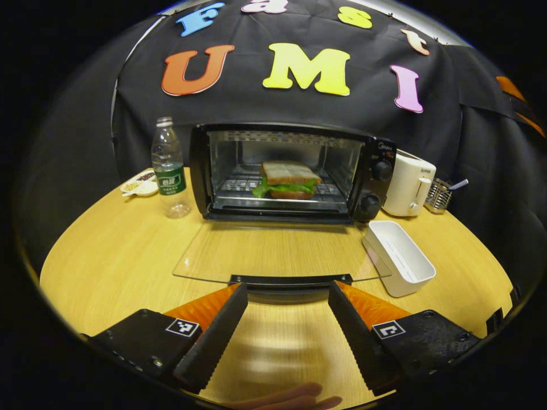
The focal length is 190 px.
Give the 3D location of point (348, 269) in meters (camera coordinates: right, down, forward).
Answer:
(0.108, 0.107, 0.234)

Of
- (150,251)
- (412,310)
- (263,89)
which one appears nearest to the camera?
(412,310)

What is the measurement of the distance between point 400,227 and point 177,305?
0.362m

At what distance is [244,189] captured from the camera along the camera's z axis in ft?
1.123

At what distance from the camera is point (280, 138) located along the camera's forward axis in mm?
247

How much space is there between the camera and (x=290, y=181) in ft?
1.018

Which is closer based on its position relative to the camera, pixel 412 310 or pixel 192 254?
pixel 412 310

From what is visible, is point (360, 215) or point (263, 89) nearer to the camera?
point (360, 215)

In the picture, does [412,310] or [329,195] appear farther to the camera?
[329,195]

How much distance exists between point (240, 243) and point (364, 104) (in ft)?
2.484

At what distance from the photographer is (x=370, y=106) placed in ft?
1.910

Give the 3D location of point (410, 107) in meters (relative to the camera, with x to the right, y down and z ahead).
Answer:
(0.586, -0.502, 0.521)

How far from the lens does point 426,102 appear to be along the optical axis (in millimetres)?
483

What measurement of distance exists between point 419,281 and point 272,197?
0.885 ft

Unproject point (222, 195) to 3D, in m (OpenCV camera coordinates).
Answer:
(-0.091, -0.020, 0.316)

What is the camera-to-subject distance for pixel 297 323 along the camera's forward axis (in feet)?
0.537

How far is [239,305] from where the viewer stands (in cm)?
12.0

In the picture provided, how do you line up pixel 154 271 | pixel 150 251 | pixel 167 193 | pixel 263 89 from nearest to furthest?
pixel 154 271
pixel 150 251
pixel 167 193
pixel 263 89

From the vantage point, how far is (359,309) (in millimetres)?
89

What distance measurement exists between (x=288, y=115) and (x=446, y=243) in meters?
0.701

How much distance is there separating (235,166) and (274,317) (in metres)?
0.378

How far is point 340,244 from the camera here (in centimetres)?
28.4

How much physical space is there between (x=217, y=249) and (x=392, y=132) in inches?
32.23
